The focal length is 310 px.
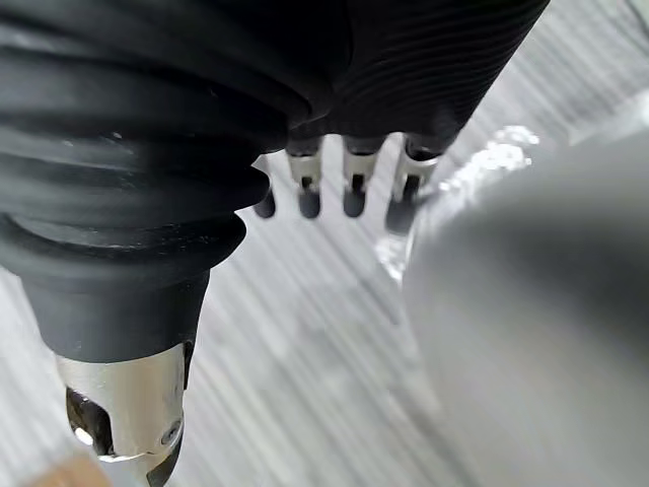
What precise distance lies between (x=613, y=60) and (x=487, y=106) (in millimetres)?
208

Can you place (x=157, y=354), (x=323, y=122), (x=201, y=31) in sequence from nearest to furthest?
(x=201, y=31) → (x=157, y=354) → (x=323, y=122)

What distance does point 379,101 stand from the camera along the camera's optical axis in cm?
8.8

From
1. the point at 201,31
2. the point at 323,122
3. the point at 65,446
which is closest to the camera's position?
the point at 201,31

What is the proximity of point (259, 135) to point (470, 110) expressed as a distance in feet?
0.269

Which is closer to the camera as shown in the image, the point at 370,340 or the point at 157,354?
the point at 157,354

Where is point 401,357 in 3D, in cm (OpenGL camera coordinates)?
(16.2, -19.4, -58.7)

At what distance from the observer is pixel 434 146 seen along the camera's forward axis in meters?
0.132

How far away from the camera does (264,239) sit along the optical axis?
2.156 feet

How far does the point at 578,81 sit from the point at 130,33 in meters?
0.719

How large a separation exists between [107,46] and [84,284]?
0.126ft

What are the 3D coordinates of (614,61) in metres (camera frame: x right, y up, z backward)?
(0.500, 0.325, -0.502)

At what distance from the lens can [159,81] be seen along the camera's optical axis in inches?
1.75

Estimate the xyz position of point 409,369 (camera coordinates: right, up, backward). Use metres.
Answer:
(0.176, -0.215, -0.582)

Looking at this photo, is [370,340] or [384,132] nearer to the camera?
[384,132]

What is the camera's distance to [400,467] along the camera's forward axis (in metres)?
0.598

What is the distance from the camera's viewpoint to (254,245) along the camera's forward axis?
26.18 inches

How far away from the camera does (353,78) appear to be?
74mm

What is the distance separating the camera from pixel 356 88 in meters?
0.079

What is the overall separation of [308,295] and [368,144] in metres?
0.526

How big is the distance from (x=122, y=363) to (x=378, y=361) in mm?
588

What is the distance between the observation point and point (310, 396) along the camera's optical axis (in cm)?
64.9

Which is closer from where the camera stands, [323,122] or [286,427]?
[323,122]
